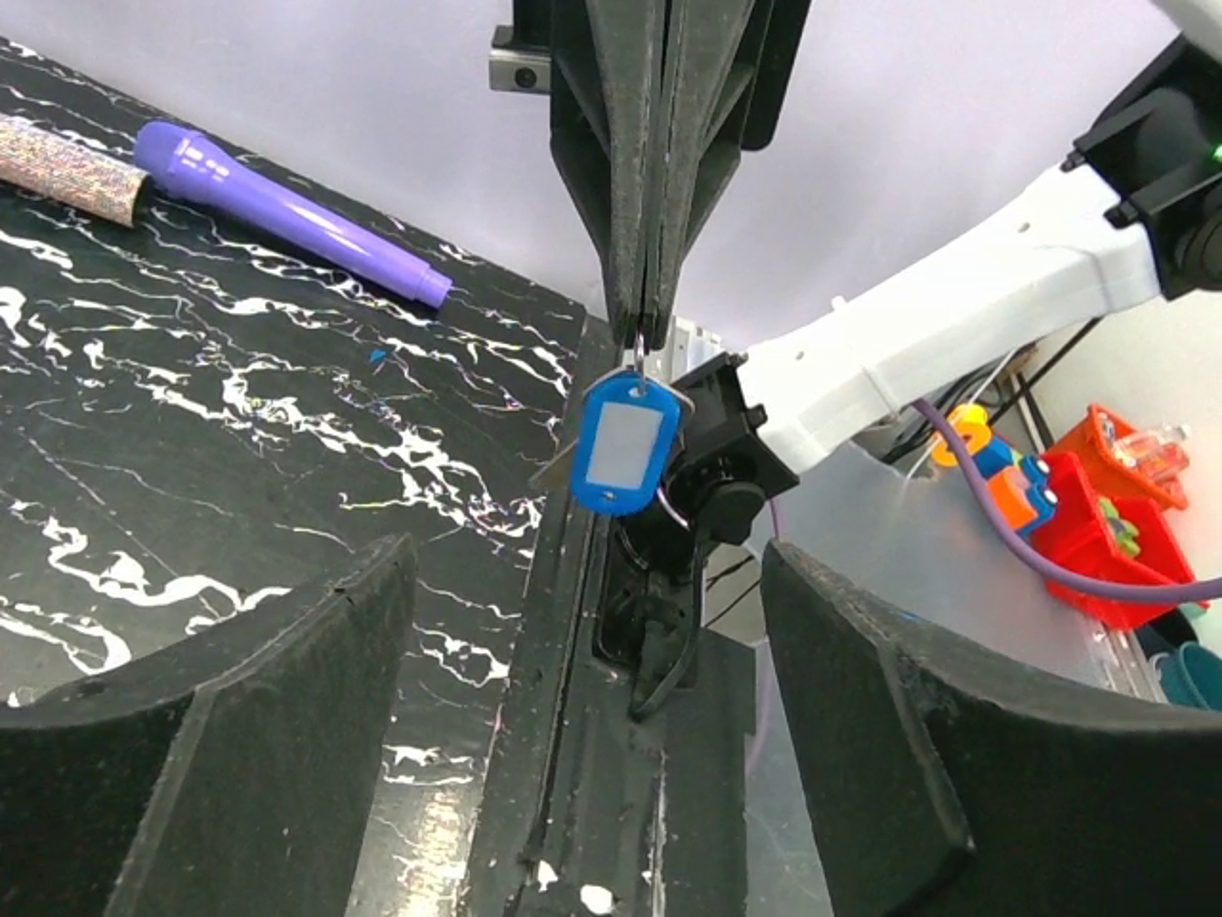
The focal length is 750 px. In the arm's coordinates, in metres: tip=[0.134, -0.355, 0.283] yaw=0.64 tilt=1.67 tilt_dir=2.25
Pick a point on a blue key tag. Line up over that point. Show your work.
Blue key tag: at (631, 415)
Going straight down, the gripper lands at: (334, 912)
Offset right in the picture ~ 0.007 m
Offset up in the picture ~ 0.037 m
Picture right, in the arm's axes = (cos(yaw), sin(yaw)) = (cos(0.64), sin(0.64)) = (0.802, 0.597)
Picture up, in the arm's axes = (-sin(yaw), cos(yaw)) = (-0.597, 0.802)
Move = offset right * picture right + offset up * picture up = 0.007 * (0.802, 0.597) + 0.037 * (-0.597, 0.802) = (-0.016, 0.034) m
New position = tip + move = (0.134, -0.355) + (-0.016, 0.034) = (0.118, -0.321) m
Distance to move = sqrt((-0.016)**2 + 0.034**2) = 0.038 m
Already lined up (within 0.02 m)? 0.038 >= 0.02, so no
